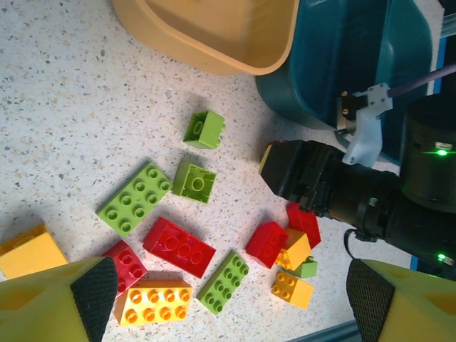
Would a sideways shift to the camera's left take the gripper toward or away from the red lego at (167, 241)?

toward

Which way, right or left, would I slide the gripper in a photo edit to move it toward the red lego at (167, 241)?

left

